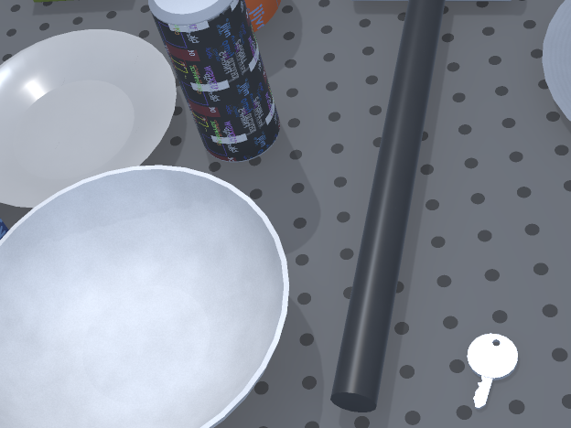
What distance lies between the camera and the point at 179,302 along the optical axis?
1.993 ft

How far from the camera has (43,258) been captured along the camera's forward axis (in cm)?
61.4

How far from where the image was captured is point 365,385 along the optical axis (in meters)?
0.534

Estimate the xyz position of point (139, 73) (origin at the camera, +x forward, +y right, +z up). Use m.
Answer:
(0.713, -0.103, 0.099)

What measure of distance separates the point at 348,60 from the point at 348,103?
0.039 m

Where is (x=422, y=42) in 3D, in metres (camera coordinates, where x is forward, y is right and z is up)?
(0.663, 0.089, 0.111)

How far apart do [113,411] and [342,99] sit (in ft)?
0.840

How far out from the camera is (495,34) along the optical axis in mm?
688

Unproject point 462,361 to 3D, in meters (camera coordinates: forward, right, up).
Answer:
(0.557, 0.096, -0.080)

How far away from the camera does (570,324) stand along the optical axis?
0.559m

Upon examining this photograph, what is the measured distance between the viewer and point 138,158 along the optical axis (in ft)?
2.160

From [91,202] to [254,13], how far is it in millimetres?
190

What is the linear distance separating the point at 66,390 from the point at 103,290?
6.8cm

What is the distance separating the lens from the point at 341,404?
546mm

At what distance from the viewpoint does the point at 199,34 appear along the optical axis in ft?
1.857

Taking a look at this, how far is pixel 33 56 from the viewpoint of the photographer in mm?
736
